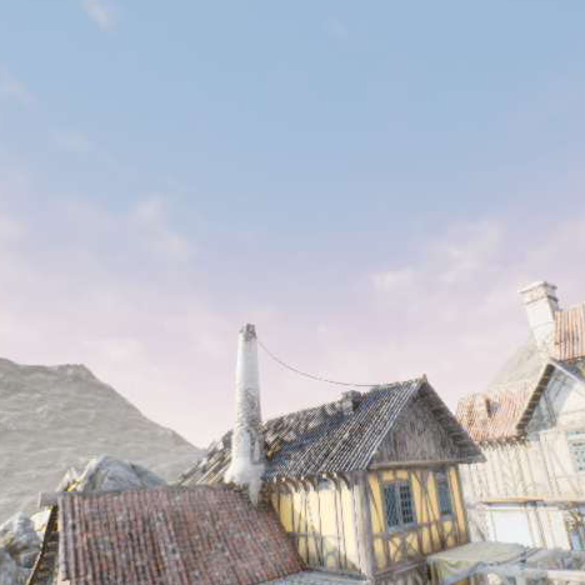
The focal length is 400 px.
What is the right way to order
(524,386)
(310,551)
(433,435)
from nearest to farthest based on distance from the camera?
(310,551) → (433,435) → (524,386)

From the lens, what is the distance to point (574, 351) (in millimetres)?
16781

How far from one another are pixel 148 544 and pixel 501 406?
61.0 feet

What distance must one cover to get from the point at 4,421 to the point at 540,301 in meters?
94.4

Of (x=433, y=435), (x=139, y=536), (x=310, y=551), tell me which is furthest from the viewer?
(x=433, y=435)

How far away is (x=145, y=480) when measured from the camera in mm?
20399

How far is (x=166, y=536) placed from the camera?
11296mm

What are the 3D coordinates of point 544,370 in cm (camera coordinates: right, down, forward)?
(1148, 365, 1688)

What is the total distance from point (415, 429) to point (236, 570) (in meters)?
7.30

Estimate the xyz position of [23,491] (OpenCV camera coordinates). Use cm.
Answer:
(-3597, 2743, 5492)

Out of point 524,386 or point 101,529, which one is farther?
point 524,386

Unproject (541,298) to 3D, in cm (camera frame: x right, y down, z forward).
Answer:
(1343, 44, 2035)

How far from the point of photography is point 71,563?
970 centimetres

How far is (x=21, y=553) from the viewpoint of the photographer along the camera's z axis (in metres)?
16.2

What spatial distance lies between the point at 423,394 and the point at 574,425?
7.83 m

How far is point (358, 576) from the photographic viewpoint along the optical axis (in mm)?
10495

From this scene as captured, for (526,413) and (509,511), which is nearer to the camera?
(526,413)

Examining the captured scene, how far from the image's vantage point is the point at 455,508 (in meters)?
13.6

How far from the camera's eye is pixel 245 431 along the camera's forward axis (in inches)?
600

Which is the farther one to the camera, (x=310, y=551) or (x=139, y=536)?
(x=310, y=551)

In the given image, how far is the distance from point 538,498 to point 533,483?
679 mm

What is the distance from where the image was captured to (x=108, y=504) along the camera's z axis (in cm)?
1167

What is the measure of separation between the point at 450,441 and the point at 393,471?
3.59 metres
